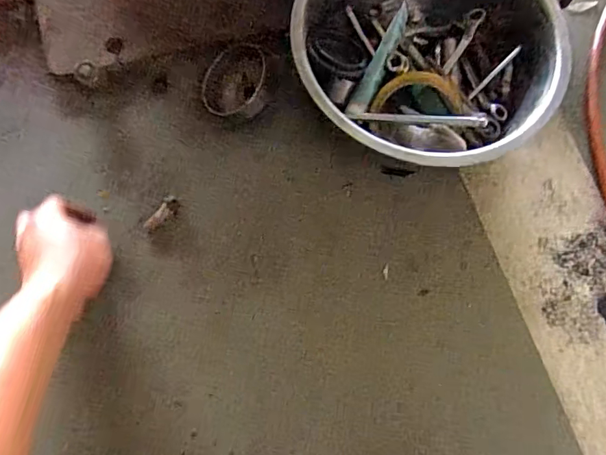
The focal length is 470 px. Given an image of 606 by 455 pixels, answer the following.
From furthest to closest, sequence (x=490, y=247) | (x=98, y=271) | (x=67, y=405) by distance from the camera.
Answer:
(x=490, y=247) > (x=67, y=405) > (x=98, y=271)

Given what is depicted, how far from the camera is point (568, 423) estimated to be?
1.584ft

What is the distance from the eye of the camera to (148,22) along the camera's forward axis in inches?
22.00

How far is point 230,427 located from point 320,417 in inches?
3.93

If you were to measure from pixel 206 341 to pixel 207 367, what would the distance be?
1.12 inches

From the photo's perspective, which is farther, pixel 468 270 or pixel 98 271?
pixel 468 270

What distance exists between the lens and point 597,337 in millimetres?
506

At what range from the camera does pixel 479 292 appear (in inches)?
20.50

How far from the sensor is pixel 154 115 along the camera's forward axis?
21.32 inches

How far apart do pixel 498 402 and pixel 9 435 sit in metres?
0.45

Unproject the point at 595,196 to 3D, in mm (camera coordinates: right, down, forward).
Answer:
(334, -35, 550)

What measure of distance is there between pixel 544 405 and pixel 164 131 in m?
0.50

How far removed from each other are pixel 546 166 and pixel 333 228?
0.26 metres

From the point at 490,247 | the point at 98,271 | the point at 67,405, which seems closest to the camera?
the point at 98,271

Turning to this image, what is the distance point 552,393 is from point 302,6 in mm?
466

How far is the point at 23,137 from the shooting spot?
52.3 cm

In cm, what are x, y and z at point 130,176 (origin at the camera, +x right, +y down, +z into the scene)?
(-19.4, -5.7, 52.1)

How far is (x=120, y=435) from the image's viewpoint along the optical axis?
0.48 m

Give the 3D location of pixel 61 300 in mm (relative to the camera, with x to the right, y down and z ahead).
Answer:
(-184, 55, 353)

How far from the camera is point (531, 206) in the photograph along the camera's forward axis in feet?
1.79

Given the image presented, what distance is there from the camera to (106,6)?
0.56 m

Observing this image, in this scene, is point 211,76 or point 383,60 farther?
point 211,76

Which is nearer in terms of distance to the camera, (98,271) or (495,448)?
(98,271)
